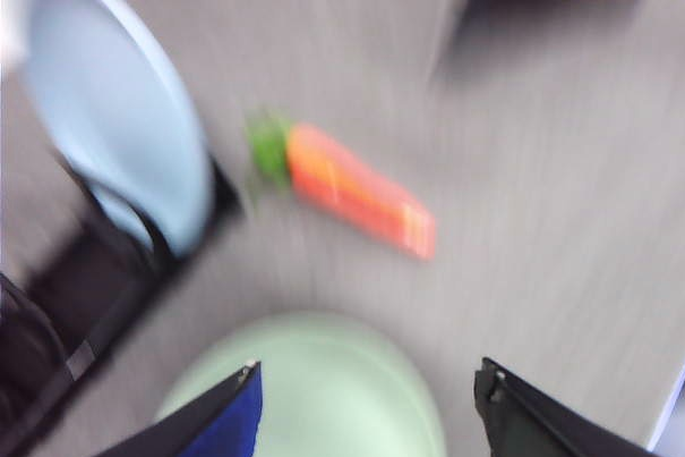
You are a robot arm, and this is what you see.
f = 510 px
**How far should the end effector advance along its axis to be level with the plate at <340, 441>?
[A] 8.5 cm
[B] 35.4 cm
[C] 17.3 cm
[D] 4.1 cm**
C

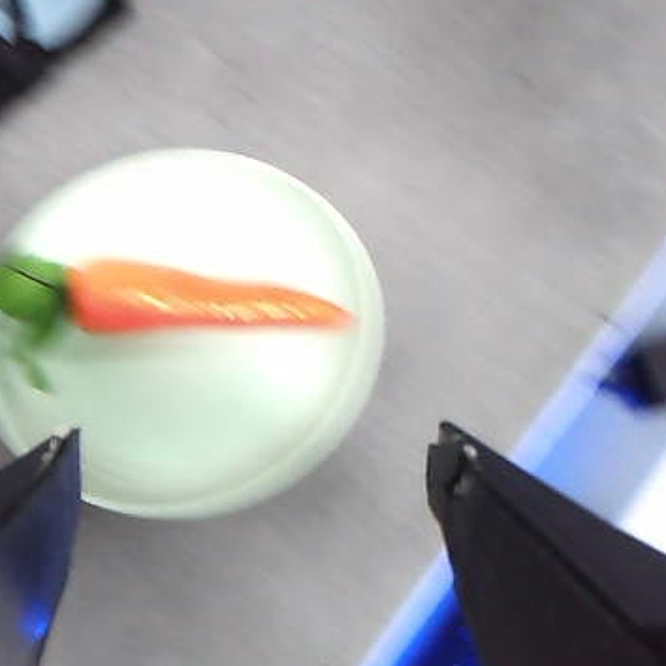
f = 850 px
**How far should the end effector advance along its axis to be level with the plate at <189, 433>?
[A] 16.7 cm
[B] 25.5 cm**
B

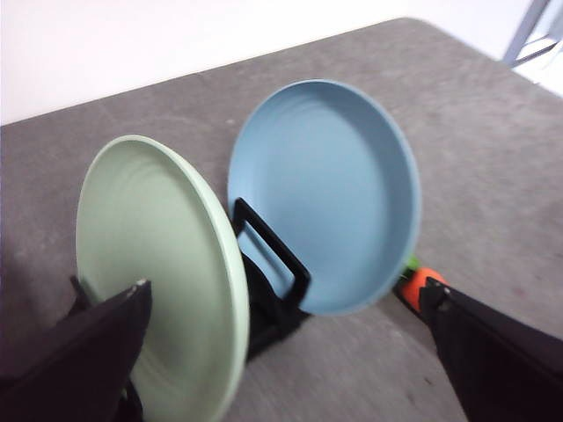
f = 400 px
**How far should the end effector advance along its axis to be level with the green plate at <159, 265>?
[A] 31.9 cm
[B] 148.5 cm
[C] 14.8 cm
[D] 68.9 cm**
C

